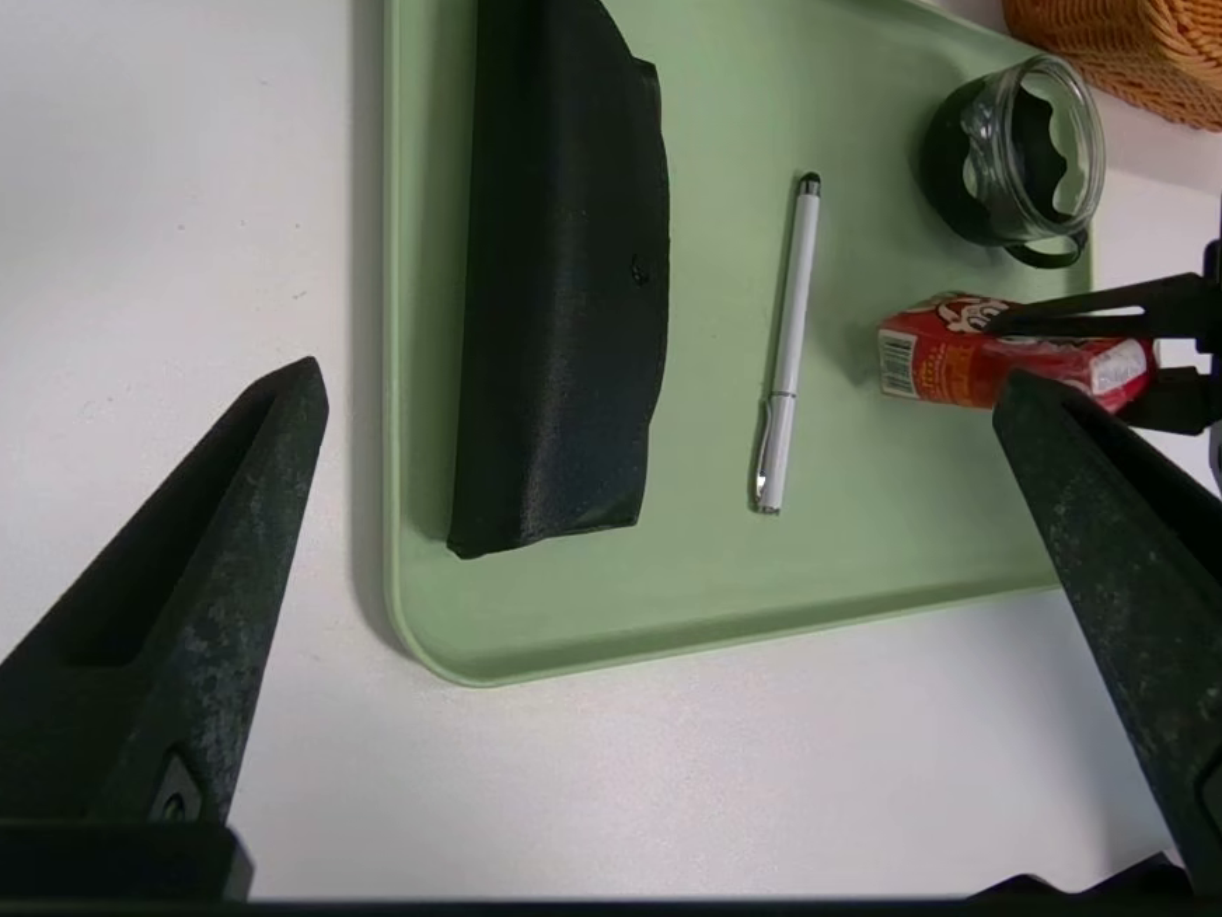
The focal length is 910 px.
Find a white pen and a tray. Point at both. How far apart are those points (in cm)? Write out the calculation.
White pen: at (778, 407), depth ≈ 35.1 cm
Tray: at (809, 63), depth ≈ 37.4 cm
Offset in the image plane ≈ 14.4 cm
Depth offset = 37.4 - 35.1 = 2.3 cm
Distance = sqrt(offset in the image plane^2 + depth offset^2) = sqrt(14.4^2 + 2.3^2) = 14.6 cm
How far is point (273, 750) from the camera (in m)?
0.252
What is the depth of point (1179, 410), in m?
0.314
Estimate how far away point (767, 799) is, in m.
0.350
